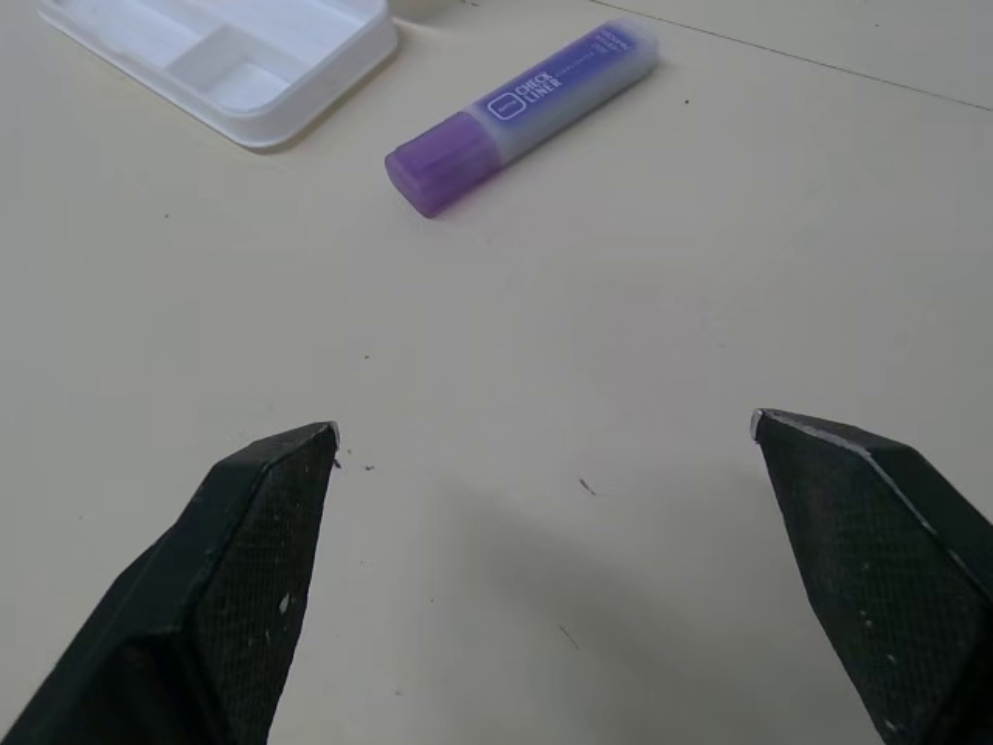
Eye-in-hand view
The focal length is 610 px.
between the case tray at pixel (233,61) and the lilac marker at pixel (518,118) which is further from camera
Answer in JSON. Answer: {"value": "case tray"}
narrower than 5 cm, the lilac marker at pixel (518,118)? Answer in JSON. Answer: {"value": true}
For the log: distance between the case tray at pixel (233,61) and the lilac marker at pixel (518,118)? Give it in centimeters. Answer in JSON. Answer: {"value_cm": 14}
